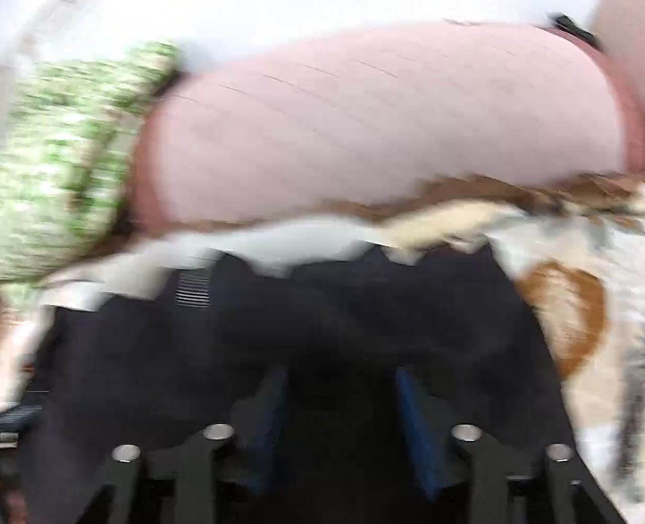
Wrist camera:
Input: Estimate how far from the lens pixel column 192, row 136 is. Round it. Spell it out.
Output: thirty-six centimetres
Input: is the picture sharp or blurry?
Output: it's pretty blurry, like the camera was moving.
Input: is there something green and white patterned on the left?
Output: yes, there is
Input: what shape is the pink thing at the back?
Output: it's long and rounded, a bit like a bolster.
